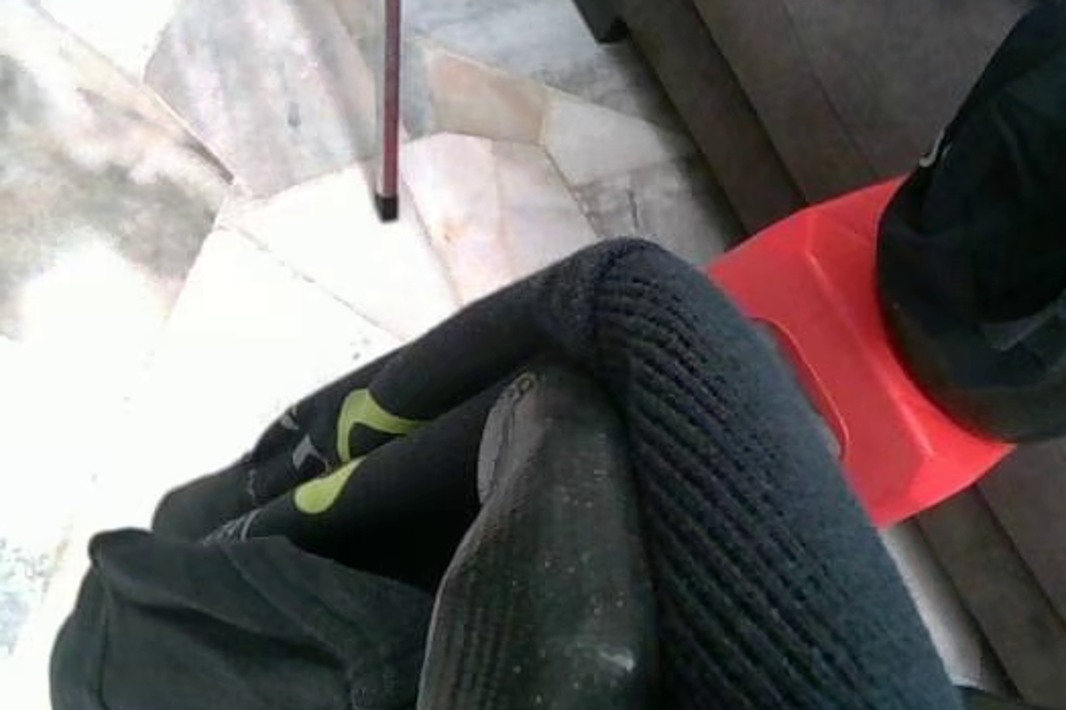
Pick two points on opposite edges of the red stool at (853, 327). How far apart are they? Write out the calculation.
Actual span ≈ 27.6 cm
Edges: (799, 212), (935, 501)
Span in the image = √((935 − 799)² + (501 − 212)²) = 319 px
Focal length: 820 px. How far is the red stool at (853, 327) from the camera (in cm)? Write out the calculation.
Distance = focal length × actual span ÷ span in the image = 820 × 27.6 ÷ 319 = 70.9 cm
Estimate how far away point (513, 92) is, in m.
1.180
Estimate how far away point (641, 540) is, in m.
0.064
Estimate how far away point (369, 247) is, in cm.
96.5
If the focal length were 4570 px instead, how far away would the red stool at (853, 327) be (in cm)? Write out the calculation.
Distance = focal length × actual span ÷ span in the image = 4570 × 27.6 ÷ 319 = 395.4 cm
